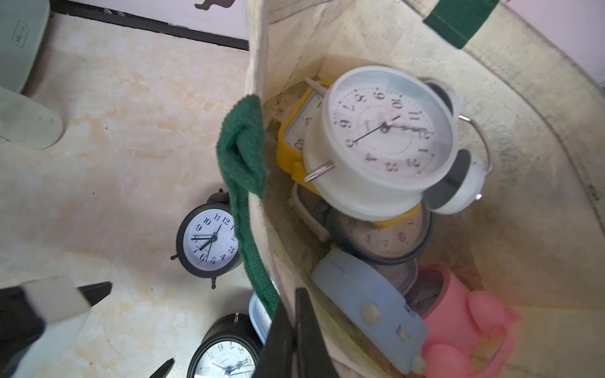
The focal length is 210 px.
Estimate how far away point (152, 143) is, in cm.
33.7
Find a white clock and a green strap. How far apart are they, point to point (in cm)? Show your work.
White clock: at (383, 133), depth ~ 15.0 cm
Green strap: at (457, 17), depth ~ 16.0 cm
Offset in the image plane ~ 10.3 cm
Depth offset = 16.0 - 15.0 = 1.0 cm
Straight-line distance = sqrt(offset in the image plane**2 + depth offset**2) = sqrt(10.3**2 + 1.0**2) = 10.3 cm
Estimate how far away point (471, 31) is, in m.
0.160
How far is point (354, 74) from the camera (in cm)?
15.7
